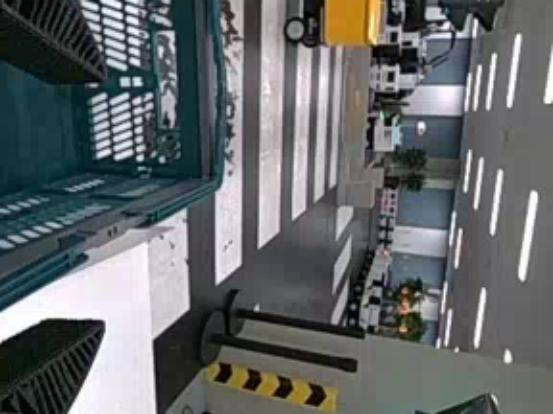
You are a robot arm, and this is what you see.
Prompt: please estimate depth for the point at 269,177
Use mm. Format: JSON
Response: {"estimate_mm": 3328}

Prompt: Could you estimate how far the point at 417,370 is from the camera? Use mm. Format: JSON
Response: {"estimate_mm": 2589}

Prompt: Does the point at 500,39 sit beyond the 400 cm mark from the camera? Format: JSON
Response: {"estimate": true}

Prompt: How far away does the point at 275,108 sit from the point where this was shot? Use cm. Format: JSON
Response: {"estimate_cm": 330.4}

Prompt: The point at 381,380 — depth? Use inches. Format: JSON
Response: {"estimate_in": 97.9}

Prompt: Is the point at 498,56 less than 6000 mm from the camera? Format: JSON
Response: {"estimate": false}

